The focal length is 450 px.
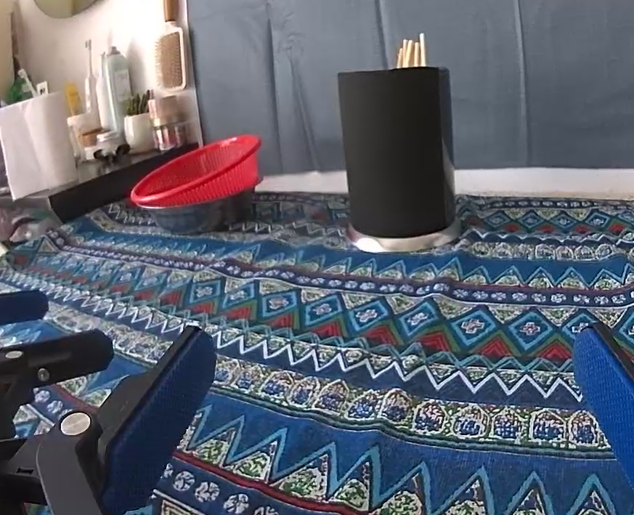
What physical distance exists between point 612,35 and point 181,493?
26.71 inches

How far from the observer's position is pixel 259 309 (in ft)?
1.103

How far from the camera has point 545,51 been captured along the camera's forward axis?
0.511m

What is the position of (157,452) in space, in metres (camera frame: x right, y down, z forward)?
(-0.034, 0.041, 0.083)

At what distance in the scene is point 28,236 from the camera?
1.981 feet

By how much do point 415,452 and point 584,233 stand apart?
12.06 inches

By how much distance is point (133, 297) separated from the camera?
0.379 metres

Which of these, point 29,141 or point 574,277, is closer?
point 574,277

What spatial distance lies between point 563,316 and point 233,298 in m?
0.246

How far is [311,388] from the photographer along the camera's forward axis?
0.242 meters

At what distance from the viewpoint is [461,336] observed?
0.266 m

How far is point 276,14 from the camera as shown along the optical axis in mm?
665

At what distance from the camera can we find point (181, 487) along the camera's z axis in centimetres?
18.3

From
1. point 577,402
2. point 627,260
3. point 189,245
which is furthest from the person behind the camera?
point 189,245

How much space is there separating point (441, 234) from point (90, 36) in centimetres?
94.0

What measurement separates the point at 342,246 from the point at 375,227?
40mm

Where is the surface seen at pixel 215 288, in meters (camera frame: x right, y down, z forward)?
(-0.088, 0.027, 0.381)

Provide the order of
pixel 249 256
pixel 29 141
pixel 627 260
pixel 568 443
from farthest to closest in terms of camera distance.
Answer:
pixel 29 141, pixel 249 256, pixel 627 260, pixel 568 443

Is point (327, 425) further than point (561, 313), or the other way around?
point (561, 313)

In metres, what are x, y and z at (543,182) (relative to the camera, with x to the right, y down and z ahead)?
(0.308, -0.098, 0.548)

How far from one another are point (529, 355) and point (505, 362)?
1.6 cm

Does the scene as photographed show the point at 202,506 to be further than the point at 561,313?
No

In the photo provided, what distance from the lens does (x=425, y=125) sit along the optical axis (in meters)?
0.370
